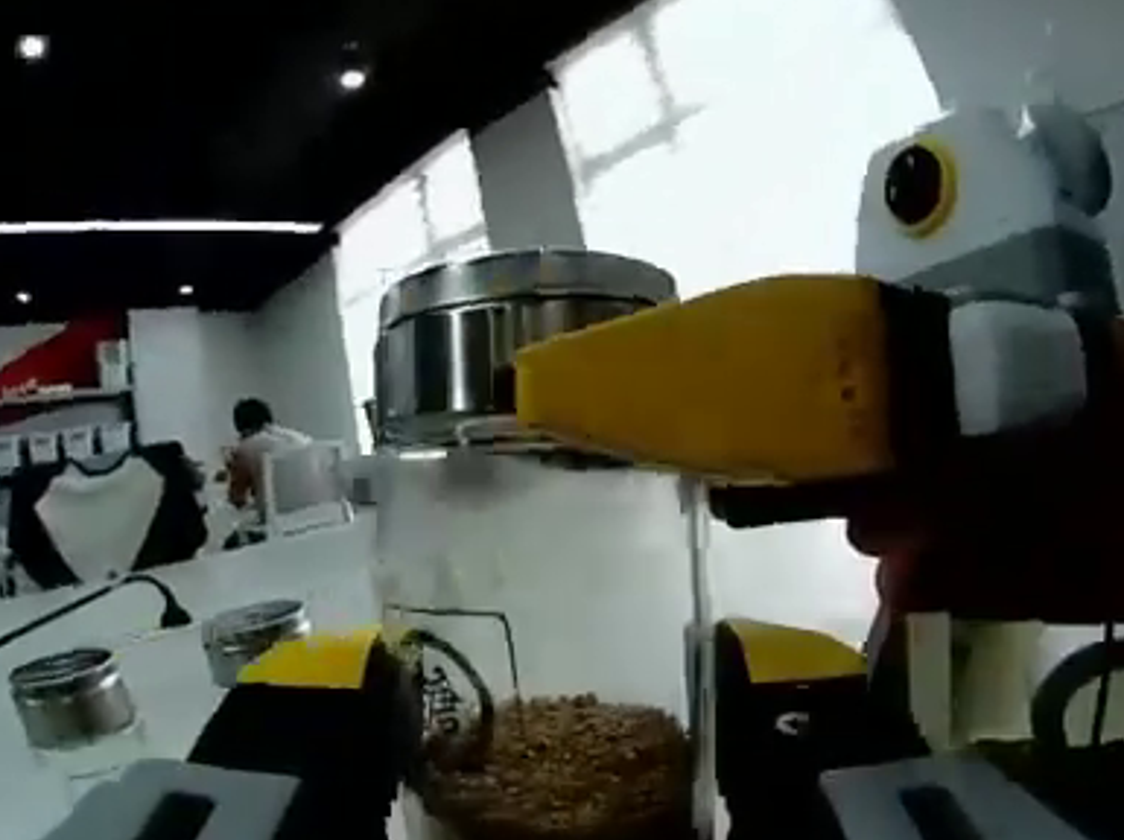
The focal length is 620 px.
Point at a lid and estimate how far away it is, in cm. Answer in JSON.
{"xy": [512, 275], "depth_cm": 8.4}
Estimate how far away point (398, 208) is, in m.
4.00
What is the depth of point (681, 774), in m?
0.08
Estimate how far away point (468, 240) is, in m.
3.57
